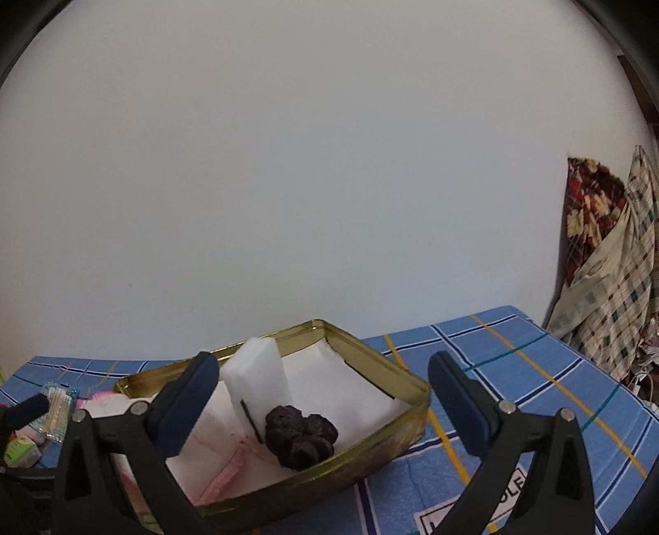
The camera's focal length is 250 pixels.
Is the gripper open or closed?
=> It is open.
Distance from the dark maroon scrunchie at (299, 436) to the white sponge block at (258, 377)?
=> 2.2 inches
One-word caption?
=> Tin
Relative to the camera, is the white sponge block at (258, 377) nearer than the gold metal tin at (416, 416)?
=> No
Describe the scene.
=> A gold metal tin holding a white block, a dark scrunchie and some pale pink and white material sits on a blue striped and checked cloth. Black gripper fingers reach in from the bottom of the view. Behind is a plain pale wall, with patterned fabrics hanging at the right.
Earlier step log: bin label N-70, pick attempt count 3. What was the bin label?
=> The bin label was N-70.
